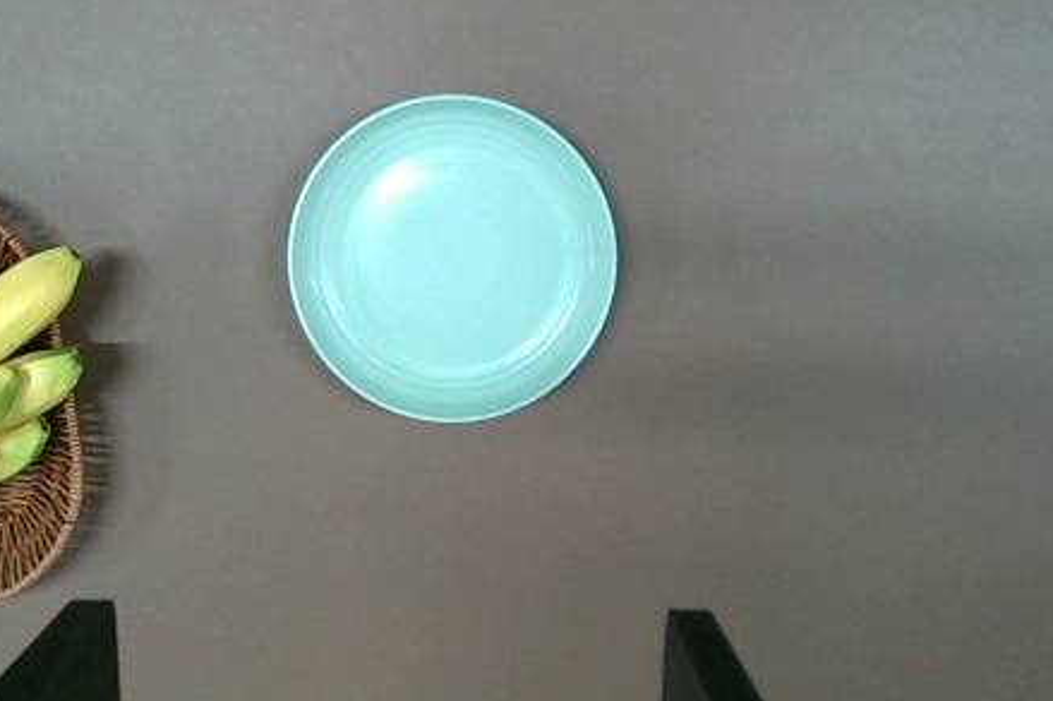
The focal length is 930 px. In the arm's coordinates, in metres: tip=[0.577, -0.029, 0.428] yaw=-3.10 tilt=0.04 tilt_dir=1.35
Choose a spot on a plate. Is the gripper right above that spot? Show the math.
Plate: at (452, 255)
Going straight down, the gripper lands at: (442, 325)
Offset right in the image ~ 0.008 m
Offset up in the image ~ 0.044 m
Image right, in the arm's axes = (cos(yaw), sin(yaw)) = (cos(-3.10), sin(-3.10)) = (-0.999, -0.042)
Image up, in the arm's axes = (-sin(yaw), cos(yaw)) = (0.042, -0.999)
Move = offset right * image right + offset up * image up = 0.008 * (-0.999, -0.042) + 0.044 * (0.042, -0.999) = (-0.006, -0.044) m
Goal = tip + move = (0.577, -0.029) + (-0.006, -0.044) = (0.571, -0.073) m
Length of the move = sqrt((-0.006)**2 + (-0.044)**2) = 0.044 m
Lined up (within 0.02 m)? 0.044 >= 0.02, so no
